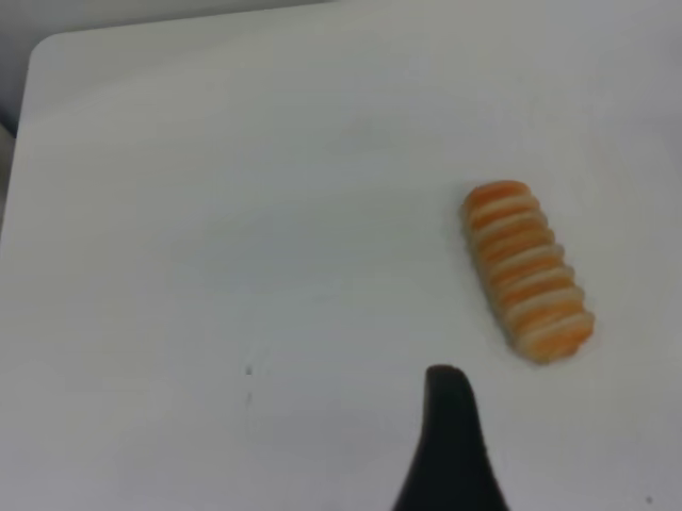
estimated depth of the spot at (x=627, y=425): 47 cm
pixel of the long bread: (x=528, y=269)
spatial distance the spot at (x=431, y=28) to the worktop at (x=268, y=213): 25 cm
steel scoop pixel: not visible
